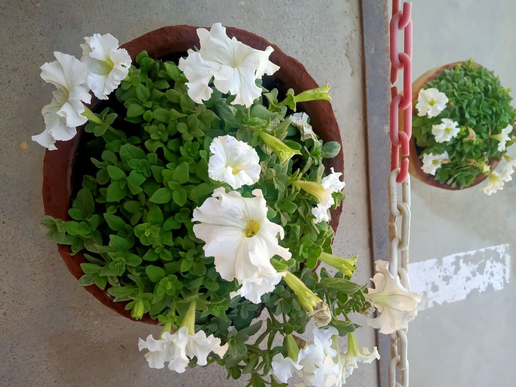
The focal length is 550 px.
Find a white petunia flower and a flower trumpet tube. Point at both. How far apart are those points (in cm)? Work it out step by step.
White petunia flower: at (225, 67), depth ≈ 49.0 cm
Flower trumpet tube: at (278, 147), depth ≈ 52.2 cm
Gap in the image plane ≈ 8.4 cm
Depth gap = 52.2 - 49.0 = 3.2 cm
Total distance = √(gap in the image plane² + depth gap²) = √(8.4² + 3.2²) = 9.0 cm
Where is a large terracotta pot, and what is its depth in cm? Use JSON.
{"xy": [172, 50], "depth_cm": 59.8}
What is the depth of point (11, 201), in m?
0.680
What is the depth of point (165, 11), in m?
0.731
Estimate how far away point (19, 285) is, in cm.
69.0
